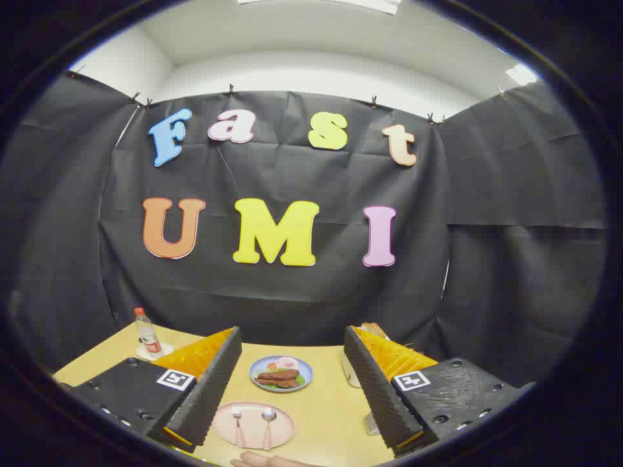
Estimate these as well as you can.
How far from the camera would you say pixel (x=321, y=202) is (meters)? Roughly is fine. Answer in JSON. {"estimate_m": 0.89}
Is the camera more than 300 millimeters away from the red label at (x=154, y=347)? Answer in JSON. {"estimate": true}
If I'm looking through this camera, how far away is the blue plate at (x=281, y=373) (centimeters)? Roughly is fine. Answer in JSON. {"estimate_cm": 49}
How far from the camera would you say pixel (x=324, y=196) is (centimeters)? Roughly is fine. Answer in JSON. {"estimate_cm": 89}
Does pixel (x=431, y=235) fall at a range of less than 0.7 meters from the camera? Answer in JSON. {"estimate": false}
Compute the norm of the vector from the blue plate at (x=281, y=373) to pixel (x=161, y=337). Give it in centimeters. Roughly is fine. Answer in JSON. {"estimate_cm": 50}
